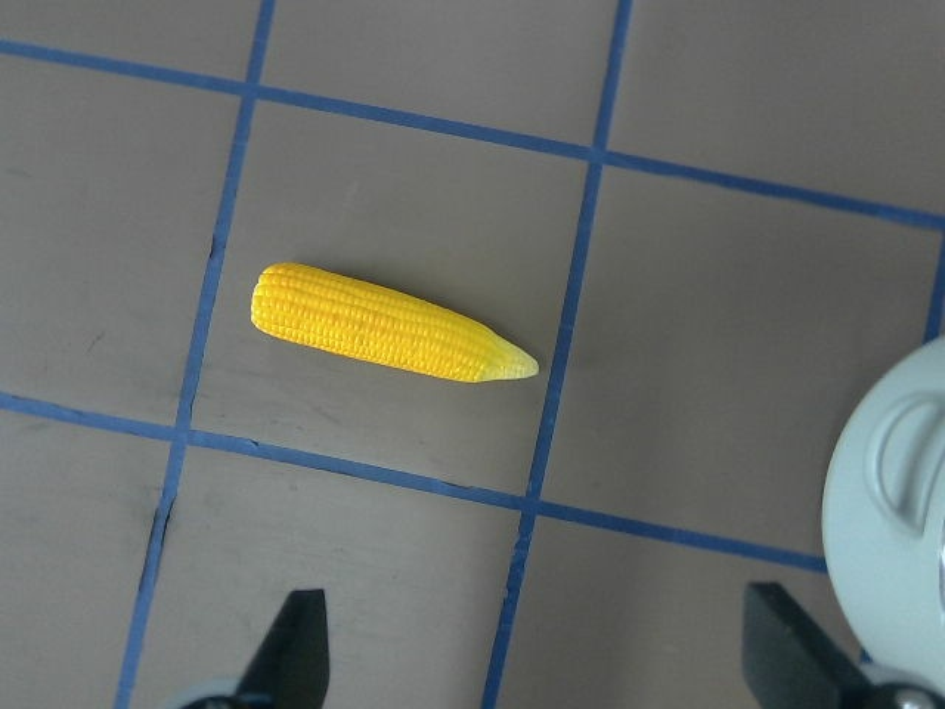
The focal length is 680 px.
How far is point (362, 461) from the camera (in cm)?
45.8
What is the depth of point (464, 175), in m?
0.461
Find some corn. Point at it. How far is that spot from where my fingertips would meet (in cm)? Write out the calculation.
Where the fingertips would meet: at (529, 602), depth ≈ 16.0 cm
Corn: at (310, 306), depth ≈ 41.1 cm
Ahead = object depth - fingertip depth = 41.1 - 16.0 = 25.1 cm
Right of the fingertips ≈ -11.3 cm
Down from the fingertips ≈ -8.7 cm
Straight-line distance = √(ahead² + right² + down²) = √(25.1² + (-11.3)² + (-8.7)²) = 28.9 cm
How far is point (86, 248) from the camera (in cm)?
46.2
